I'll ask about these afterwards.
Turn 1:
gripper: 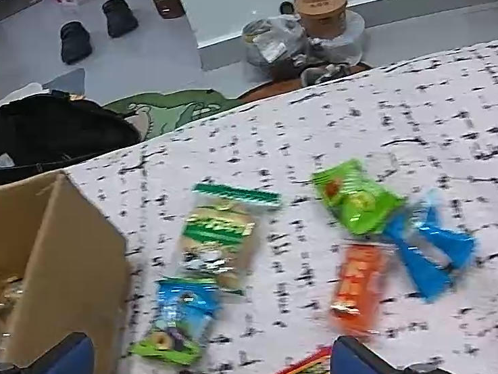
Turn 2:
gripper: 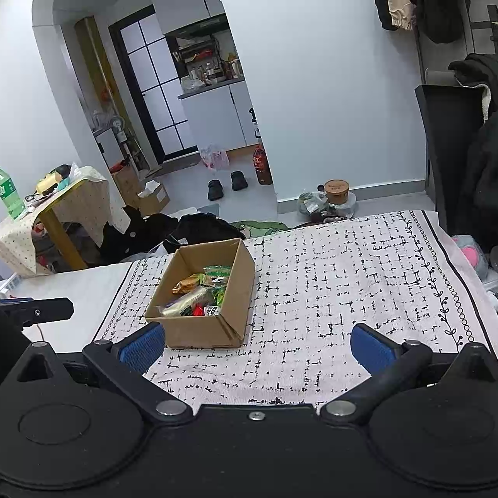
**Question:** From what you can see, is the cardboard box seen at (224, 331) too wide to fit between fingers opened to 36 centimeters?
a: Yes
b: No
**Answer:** b

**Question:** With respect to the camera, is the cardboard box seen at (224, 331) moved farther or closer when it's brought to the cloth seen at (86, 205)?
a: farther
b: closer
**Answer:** a

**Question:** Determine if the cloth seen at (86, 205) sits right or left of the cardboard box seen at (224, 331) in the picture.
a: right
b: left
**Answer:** b

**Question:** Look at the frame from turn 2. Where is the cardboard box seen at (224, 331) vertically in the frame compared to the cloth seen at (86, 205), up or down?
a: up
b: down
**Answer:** b

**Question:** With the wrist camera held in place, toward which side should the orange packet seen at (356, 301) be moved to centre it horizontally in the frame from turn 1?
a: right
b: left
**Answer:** b

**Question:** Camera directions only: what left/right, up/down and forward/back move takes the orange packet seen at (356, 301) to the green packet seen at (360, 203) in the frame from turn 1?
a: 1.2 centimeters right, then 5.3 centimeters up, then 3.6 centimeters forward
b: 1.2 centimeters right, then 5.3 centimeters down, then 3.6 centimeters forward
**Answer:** a

